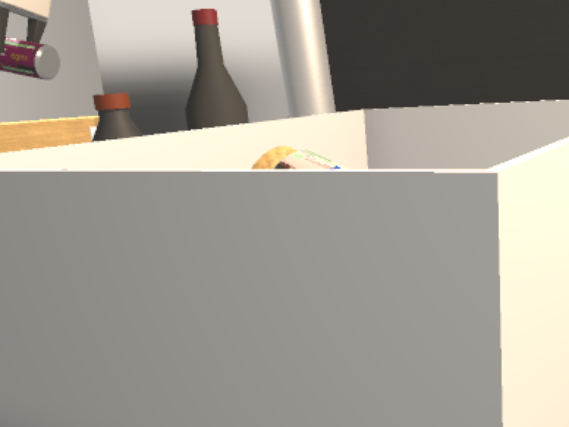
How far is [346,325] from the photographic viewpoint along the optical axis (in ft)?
0.825

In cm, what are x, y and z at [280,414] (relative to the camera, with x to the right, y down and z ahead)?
(-0.1, 8.6, 28.2)

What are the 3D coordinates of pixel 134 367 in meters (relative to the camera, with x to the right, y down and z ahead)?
(-0.072, 0.075, 0.333)

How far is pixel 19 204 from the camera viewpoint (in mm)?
358

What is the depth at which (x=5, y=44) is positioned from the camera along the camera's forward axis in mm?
1136

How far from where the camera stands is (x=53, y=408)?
1.255 ft

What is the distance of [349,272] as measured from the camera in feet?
0.807

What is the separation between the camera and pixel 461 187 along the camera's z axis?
0.698 ft

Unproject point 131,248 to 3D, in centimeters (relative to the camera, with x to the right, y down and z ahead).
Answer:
(-6.8, 1.7, 31.6)

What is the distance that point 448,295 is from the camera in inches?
8.78

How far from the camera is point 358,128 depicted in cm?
89.5

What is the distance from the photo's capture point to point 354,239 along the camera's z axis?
0.242 metres
